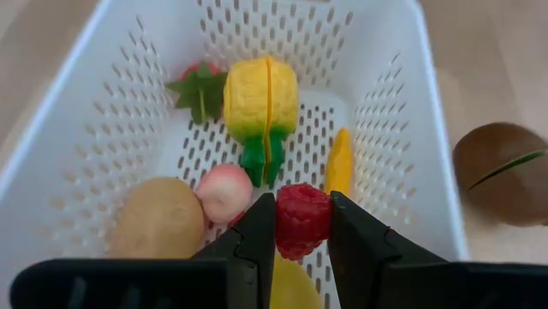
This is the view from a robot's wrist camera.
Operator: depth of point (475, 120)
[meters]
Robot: 0.216 meters.
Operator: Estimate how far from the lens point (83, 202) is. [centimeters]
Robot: 11.3 centimeters.
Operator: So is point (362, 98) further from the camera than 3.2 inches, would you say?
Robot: Yes.
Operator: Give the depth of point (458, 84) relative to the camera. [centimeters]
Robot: 23.0 centimeters.
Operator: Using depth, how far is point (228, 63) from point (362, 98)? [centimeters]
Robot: 9.5 centimeters.
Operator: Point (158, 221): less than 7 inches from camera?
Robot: Yes.
